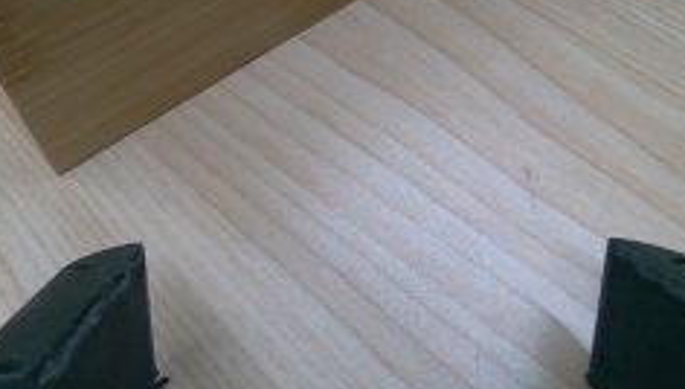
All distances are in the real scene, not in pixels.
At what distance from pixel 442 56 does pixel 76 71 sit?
0.075m

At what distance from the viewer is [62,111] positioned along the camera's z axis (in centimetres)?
11.0

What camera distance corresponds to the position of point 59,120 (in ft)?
0.365

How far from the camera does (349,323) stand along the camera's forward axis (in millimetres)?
105

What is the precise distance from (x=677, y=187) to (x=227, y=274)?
0.087 meters

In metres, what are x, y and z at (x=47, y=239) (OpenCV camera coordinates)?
(-0.054, 0.008, 0.112)

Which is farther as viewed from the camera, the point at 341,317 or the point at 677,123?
the point at 677,123

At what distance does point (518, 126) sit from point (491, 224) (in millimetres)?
25

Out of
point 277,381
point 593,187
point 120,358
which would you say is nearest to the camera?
point 120,358

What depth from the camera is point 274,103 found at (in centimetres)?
13.2

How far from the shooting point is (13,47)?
0.314ft

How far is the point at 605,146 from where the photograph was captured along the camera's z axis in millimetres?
128

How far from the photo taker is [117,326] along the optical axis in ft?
0.238

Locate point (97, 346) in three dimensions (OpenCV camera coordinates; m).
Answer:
(-0.027, 0.017, 0.067)

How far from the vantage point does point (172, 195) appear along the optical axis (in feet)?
0.388

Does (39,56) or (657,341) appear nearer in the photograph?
(657,341)

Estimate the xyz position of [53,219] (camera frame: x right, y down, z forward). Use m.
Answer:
(-0.054, 0.005, 0.115)

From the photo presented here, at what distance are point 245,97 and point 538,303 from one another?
0.232 feet

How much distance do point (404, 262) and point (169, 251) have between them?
0.138ft

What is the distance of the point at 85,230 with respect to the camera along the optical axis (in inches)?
4.47

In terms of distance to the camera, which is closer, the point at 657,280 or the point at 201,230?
the point at 657,280

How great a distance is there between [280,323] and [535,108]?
0.229 feet

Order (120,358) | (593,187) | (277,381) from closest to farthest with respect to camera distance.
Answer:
(120,358)
(277,381)
(593,187)
